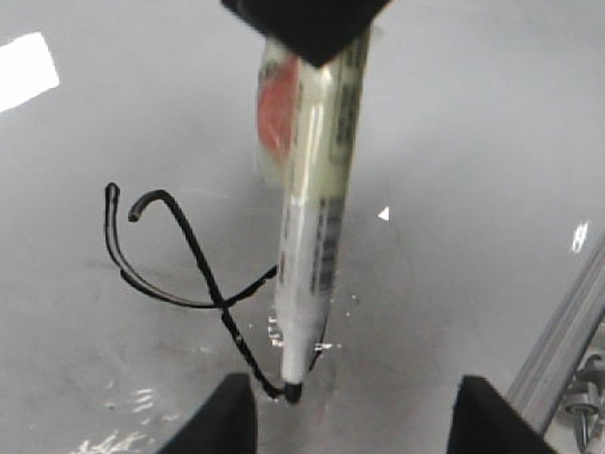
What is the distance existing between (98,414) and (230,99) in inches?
4.95

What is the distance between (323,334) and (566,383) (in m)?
0.117

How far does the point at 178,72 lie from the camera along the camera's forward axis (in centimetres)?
25.0

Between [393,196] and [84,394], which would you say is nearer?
[84,394]

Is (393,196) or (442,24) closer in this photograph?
(393,196)

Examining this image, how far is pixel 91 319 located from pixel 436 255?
143 mm

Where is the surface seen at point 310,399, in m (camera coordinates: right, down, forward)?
(0.003, 0.058, 0.220)

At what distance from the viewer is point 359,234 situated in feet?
0.857

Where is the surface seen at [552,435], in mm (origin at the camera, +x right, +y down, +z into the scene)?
(173, 145, 445)

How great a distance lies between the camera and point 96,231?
0.685ft

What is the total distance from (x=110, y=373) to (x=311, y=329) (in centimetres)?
6.9

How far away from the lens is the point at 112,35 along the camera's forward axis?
0.242 meters

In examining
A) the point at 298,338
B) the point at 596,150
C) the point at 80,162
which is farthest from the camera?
the point at 596,150

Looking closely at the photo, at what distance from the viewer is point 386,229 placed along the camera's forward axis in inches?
10.61

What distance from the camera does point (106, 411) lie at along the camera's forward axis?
0.188 metres

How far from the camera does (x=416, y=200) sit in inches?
11.24

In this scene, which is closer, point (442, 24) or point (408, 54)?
point (408, 54)

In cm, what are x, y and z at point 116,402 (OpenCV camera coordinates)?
(-5.2, 4.9, 19.0)

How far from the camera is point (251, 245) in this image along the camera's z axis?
23.4 centimetres

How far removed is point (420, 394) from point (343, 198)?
0.122 meters

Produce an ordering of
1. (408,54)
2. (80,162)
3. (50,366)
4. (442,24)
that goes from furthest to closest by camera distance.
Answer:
1. (442,24)
2. (408,54)
3. (80,162)
4. (50,366)

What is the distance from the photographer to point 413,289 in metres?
0.263
